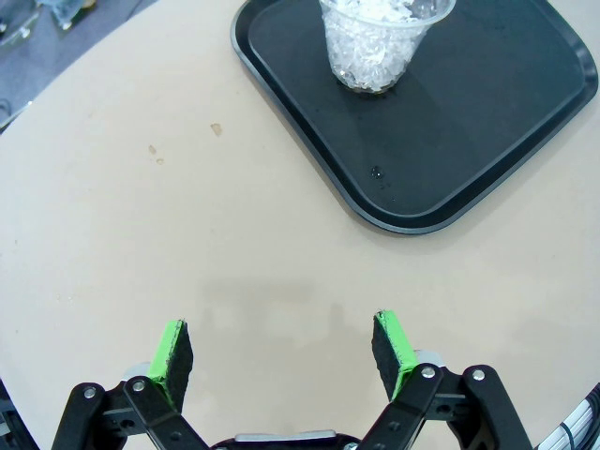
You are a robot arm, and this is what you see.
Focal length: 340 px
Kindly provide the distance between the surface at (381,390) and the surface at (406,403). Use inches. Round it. approximately 7 inches
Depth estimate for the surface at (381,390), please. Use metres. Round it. approximately 0.23 metres
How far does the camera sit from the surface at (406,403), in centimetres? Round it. approximately 8 centimetres
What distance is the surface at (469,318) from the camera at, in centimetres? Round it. approximately 23 centimetres
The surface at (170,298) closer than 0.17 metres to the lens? no
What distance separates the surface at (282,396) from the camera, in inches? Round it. approximately 9 inches
